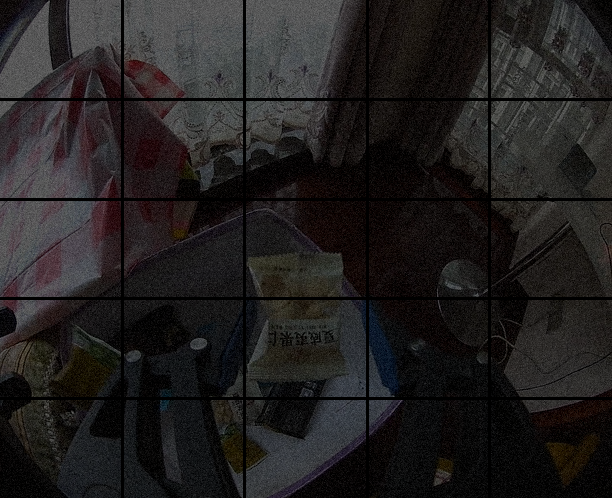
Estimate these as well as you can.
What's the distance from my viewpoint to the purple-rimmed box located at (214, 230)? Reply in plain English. Along the camera's viewing axis, the purple-rimmed box located at (214, 230) is 0.229 metres out.
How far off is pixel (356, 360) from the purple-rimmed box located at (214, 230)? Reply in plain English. Pixel (356, 360) lies at a distance from the purple-rimmed box located at (214, 230) of about 0.222 metres.
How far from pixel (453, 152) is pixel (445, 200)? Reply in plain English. Taking depth into account, pixel (445, 200) and pixel (453, 152) are 0.321 metres apart.
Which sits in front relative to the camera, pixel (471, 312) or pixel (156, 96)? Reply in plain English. Measured from the camera, the closer of pixel (471, 312) and pixel (156, 96) is pixel (156, 96).
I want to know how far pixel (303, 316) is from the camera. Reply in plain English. The estimated depth of pixel (303, 316) from the camera is 0.109 metres.
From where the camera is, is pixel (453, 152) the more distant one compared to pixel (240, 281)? yes
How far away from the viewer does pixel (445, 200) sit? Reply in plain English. In camera coordinates, pixel (445, 200) has a depth of 1.332 metres.
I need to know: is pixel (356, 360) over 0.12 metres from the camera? yes
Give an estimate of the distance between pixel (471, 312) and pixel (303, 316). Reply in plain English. Taking depth into account, pixel (471, 312) and pixel (303, 316) are 1.053 metres apart.
